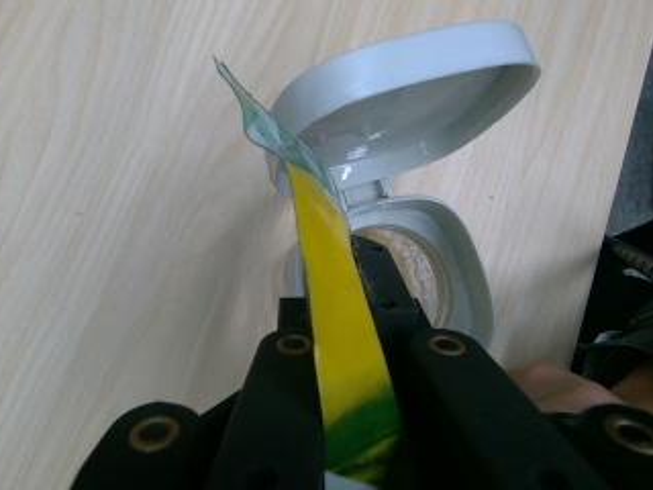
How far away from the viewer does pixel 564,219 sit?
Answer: 12.0 inches from the camera.
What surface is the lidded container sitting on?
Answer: It's on a light wood-grain tabletop.
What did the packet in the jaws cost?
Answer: Can't tell the packet's price from this photo.
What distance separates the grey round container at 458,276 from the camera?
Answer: That's 7.4 inches.
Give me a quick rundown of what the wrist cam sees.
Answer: A black gripper is holding a yellow and green packet over a light wood-grain table. Behind it sits a pale grey container with its hinged lid open and something tan and round inside. Part of a person's hand or arm shows at the lower right.
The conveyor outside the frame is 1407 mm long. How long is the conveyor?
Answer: 1407 mm
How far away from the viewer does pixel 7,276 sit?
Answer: Its depth is about 9.5 inches.
